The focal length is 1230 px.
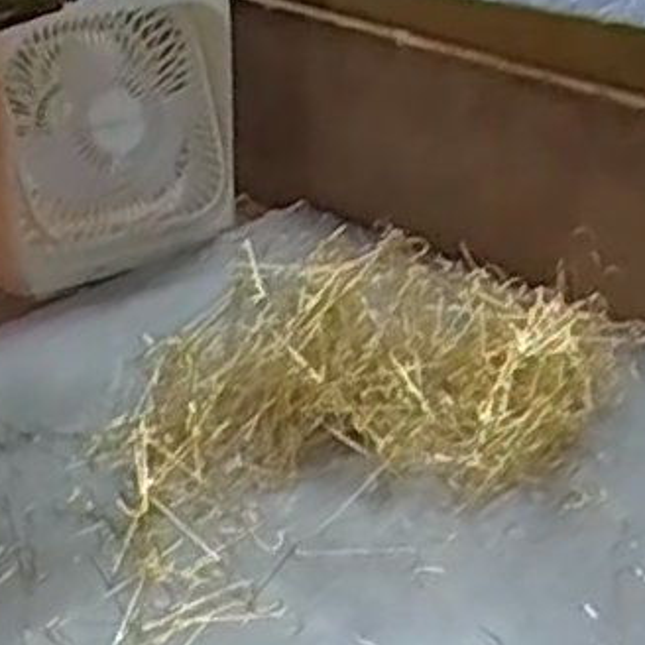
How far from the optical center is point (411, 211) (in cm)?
96.5

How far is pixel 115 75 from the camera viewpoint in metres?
0.888

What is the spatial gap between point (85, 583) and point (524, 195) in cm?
45.9

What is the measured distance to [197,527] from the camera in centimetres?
61.6

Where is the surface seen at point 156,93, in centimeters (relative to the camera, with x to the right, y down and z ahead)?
(-12.0, -16.4, 90.3)

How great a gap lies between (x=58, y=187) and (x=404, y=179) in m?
0.259

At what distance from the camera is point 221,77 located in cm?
93.1

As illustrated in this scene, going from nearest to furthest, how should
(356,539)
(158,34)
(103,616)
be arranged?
(103,616)
(356,539)
(158,34)

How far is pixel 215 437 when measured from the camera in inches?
26.21

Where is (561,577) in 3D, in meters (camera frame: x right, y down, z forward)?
(0.116, 0.124, 0.598)

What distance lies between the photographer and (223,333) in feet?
2.312

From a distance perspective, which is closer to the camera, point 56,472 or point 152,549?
point 152,549

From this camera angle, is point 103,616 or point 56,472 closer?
point 103,616

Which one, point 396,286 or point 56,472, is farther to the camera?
point 396,286

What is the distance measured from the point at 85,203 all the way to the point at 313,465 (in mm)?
335

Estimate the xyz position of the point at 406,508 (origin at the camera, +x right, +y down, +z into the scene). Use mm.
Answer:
(44, 97, 639)

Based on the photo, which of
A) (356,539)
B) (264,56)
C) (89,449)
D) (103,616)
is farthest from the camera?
(264,56)

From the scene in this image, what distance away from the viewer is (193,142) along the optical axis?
3.164ft

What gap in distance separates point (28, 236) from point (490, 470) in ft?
1.330

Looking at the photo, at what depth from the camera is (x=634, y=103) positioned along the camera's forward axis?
786 mm

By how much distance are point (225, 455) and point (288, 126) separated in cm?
42.2

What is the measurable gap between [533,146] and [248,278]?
0.256 meters

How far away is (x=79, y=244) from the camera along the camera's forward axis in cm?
90.6
